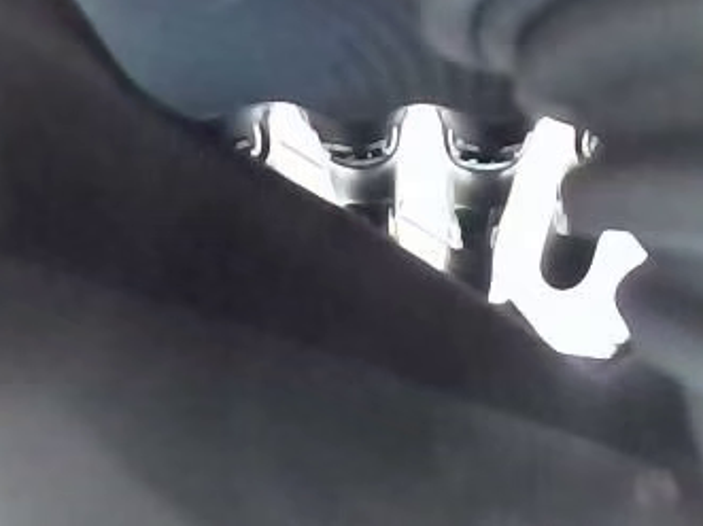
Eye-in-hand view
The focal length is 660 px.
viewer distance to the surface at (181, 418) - 100 mm
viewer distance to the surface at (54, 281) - 108 mm
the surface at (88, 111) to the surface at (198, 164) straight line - 17 mm
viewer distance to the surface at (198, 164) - 111 mm
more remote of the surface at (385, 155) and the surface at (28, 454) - the surface at (385, 155)
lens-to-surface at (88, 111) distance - 110 mm
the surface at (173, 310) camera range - 108 mm
